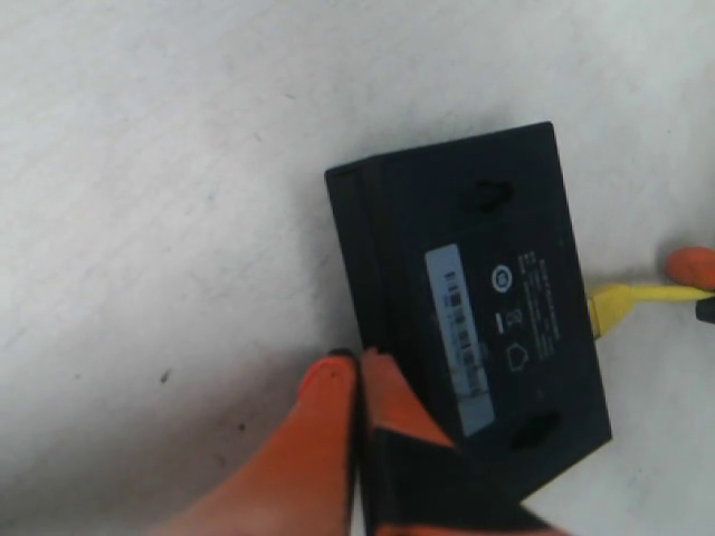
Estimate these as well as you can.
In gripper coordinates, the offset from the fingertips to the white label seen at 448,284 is 1.8 centimetres right, 2.2 centimetres up and 0.6 centimetres forward.
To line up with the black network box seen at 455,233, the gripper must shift right.
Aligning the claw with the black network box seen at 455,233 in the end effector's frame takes 2.0 centimetres right and 3.2 centimetres up.
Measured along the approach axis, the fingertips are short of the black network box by 1.1 centimetres.
